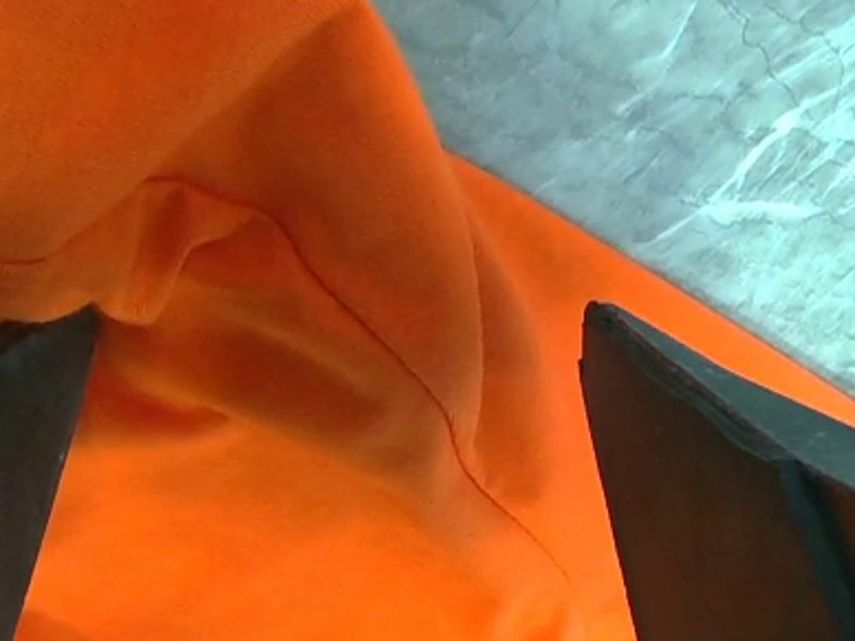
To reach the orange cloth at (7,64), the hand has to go left.
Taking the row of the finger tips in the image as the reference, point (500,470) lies below it.
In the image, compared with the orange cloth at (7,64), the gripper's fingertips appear lower.
